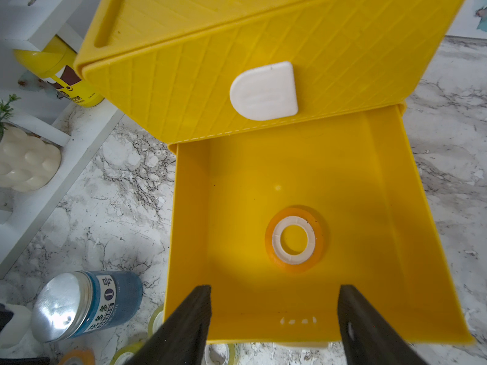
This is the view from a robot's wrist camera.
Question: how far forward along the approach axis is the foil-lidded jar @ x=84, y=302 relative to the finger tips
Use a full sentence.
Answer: To be level with the foil-lidded jar @ x=84, y=302, the gripper must still advance 77 mm.

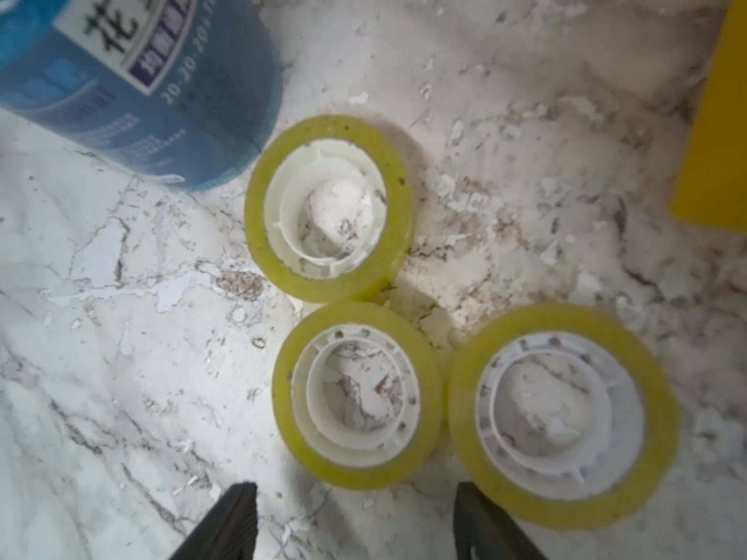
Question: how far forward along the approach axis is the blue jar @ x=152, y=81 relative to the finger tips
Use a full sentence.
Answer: To be level with the blue jar @ x=152, y=81, the gripper must still advance 27 mm.

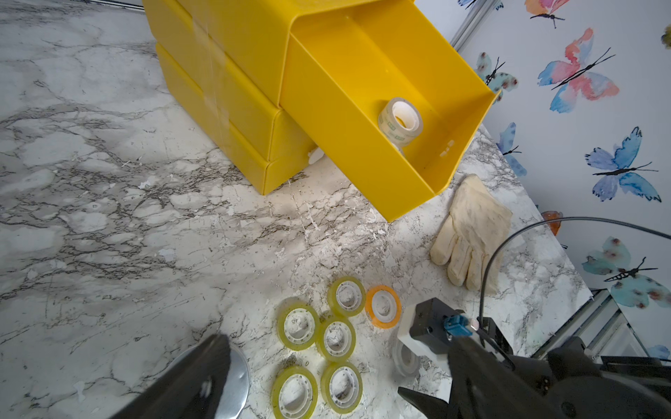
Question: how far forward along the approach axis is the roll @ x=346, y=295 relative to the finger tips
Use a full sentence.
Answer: To be level with the roll @ x=346, y=295, the gripper must still advance 174 mm.

